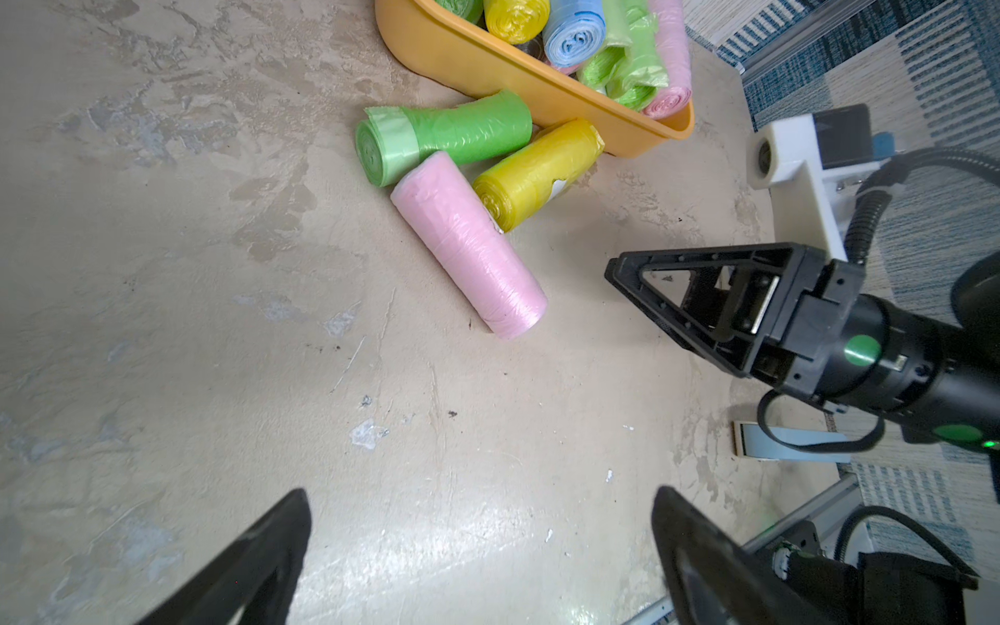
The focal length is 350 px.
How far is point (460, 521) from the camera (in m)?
0.244
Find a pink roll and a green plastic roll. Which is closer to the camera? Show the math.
Pink roll: at (439, 204), depth ≈ 23.9 cm
Green plastic roll: at (484, 128), depth ≈ 27.4 cm
Depths: 23.9 < 27.4
Closer: pink roll
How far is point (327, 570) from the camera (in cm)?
20.1
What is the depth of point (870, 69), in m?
0.572
